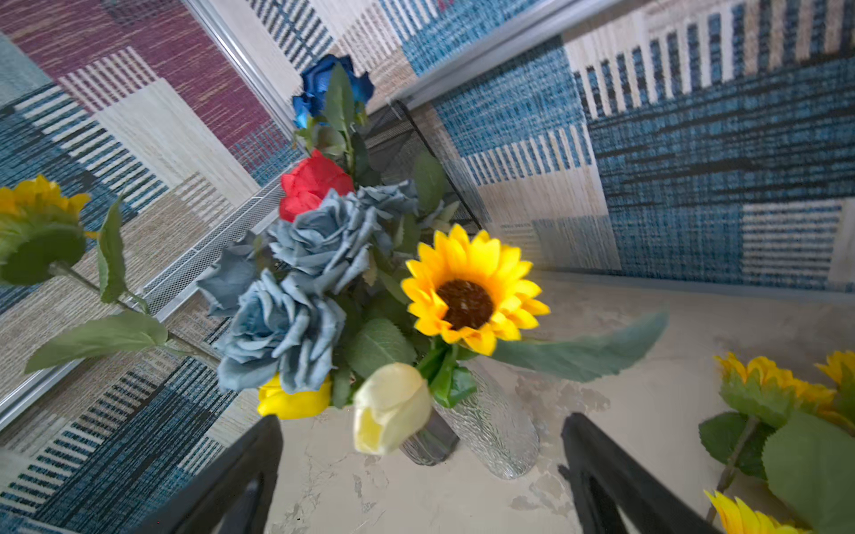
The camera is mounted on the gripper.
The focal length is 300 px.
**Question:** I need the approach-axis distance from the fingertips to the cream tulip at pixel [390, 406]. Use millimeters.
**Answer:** 32 millimeters

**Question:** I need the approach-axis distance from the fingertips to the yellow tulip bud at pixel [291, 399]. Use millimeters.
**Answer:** 73 millimeters

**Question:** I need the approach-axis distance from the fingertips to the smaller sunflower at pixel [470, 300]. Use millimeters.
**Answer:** 80 millimeters

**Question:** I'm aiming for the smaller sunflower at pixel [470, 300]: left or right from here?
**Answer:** right

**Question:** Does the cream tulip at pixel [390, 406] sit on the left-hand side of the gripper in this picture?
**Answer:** yes

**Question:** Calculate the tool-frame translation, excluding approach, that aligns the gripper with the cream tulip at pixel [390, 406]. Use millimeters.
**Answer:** 15 millimeters to the left / 26 millimeters down

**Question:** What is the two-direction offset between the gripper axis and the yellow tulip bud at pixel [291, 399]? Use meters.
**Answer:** 0.086 meters to the left / 0.071 meters down

